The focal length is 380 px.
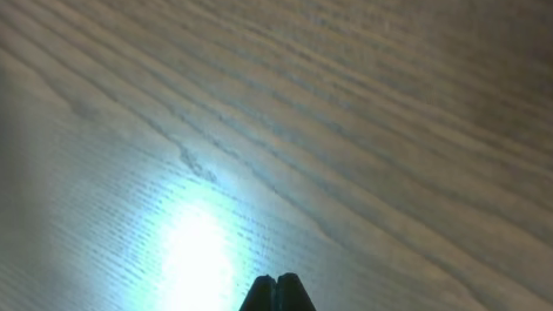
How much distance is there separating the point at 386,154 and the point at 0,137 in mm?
254

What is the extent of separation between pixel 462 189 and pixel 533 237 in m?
0.04

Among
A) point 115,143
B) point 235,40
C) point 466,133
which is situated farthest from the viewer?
point 115,143

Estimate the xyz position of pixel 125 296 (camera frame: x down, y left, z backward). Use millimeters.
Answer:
(94, 101, -250)

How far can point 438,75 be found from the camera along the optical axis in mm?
192

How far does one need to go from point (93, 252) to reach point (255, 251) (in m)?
0.11

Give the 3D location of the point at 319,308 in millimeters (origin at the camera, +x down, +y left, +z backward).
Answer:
(89, -25, -221)

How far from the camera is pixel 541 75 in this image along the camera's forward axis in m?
0.18

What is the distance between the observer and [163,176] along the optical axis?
233 mm

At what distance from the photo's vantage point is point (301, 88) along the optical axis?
208mm

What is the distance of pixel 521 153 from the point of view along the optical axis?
188 millimetres

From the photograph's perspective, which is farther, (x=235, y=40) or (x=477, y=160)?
(x=235, y=40)

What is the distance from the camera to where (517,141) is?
188 mm

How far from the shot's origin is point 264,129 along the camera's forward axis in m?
0.21

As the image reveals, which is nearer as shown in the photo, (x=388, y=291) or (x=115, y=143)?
(x=388, y=291)

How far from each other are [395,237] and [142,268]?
0.16 metres

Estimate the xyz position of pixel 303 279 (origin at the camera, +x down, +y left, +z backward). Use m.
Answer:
(0.073, -0.016, -0.221)

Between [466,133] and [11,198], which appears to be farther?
[11,198]

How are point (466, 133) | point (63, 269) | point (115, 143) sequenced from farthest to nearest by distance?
point (63, 269) > point (115, 143) > point (466, 133)

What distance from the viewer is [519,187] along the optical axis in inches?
7.49

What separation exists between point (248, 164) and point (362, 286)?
0.10m

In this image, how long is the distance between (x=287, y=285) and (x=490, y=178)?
15.1 cm

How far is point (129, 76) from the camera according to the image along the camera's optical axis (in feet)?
0.76
